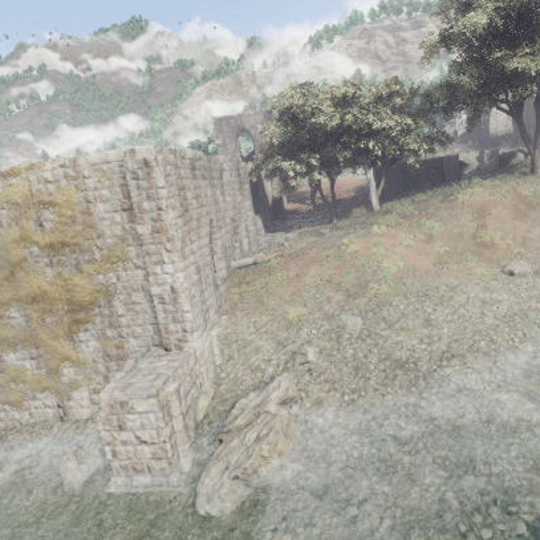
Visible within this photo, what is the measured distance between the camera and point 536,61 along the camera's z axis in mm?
21563

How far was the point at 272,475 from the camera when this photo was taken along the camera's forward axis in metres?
11.6

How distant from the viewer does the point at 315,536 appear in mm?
9987

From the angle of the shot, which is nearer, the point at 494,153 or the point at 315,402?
the point at 315,402

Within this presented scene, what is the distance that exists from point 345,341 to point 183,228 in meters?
7.48

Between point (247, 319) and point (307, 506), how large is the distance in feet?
30.2

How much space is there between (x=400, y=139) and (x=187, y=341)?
70.1 ft

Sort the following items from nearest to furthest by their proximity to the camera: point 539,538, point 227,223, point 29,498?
point 539,538, point 29,498, point 227,223

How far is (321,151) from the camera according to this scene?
96.1ft

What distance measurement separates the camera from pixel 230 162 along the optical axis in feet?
83.4

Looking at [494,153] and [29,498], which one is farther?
[494,153]

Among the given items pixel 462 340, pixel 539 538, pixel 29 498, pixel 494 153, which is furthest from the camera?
pixel 494 153

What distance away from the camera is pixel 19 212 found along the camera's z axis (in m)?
14.8

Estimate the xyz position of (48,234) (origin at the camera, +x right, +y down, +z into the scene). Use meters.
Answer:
(-7.88, -1.27, 15.14)

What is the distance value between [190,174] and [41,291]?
23.9 feet

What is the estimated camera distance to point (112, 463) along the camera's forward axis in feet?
41.6

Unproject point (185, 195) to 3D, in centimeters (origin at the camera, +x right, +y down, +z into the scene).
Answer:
(-333, -290, 1669)

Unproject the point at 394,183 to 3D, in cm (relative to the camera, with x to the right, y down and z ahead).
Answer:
(1054, -728, 3598)

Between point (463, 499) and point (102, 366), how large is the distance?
12617mm

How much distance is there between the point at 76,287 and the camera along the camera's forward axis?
15462mm

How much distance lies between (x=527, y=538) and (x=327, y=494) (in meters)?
4.48

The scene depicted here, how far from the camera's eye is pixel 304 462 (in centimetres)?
1211

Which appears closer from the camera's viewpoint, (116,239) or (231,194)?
(116,239)
